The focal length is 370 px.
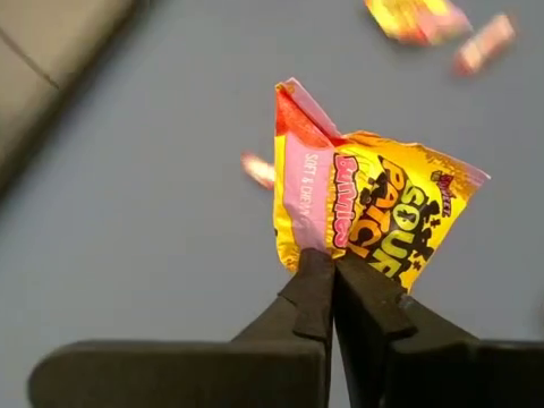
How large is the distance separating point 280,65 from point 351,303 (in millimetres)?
284

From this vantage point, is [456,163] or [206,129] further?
[206,129]

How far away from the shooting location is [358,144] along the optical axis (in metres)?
0.11

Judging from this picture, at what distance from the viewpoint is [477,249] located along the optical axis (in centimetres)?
21.5

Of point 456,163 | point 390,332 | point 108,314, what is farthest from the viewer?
point 108,314

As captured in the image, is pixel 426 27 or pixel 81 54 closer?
pixel 426 27

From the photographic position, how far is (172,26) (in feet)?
1.23

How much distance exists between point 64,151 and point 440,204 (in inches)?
11.84

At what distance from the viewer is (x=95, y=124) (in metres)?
0.32

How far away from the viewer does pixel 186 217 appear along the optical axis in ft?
0.85

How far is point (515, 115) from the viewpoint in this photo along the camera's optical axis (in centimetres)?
26.0

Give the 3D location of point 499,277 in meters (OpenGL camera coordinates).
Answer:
(0.133, -0.043, -0.205)

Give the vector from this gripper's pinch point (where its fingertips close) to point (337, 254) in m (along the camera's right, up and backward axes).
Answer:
(0.000, 0.006, 0.010)

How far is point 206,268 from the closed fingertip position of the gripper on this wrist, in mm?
143

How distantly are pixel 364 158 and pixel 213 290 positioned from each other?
154 mm

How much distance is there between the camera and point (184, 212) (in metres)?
0.26

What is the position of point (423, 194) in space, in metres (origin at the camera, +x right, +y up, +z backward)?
(0.045, 0.003, -0.106)

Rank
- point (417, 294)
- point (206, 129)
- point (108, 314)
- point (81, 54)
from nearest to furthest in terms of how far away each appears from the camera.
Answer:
point (417, 294), point (108, 314), point (206, 129), point (81, 54)

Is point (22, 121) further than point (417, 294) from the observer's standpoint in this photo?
Yes

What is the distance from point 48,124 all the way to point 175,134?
10.8cm

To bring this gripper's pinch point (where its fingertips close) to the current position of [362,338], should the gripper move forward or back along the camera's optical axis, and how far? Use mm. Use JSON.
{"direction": "back", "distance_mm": 35}

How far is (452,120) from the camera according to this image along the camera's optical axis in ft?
0.87

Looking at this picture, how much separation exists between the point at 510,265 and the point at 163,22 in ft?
1.24

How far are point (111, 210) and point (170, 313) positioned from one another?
0.307ft

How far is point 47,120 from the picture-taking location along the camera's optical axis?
314 millimetres

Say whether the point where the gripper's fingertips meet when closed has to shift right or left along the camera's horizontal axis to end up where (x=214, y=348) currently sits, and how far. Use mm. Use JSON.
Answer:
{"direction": "left", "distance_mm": 23}

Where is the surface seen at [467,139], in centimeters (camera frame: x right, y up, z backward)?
(14.2, 4.6, -25.6)
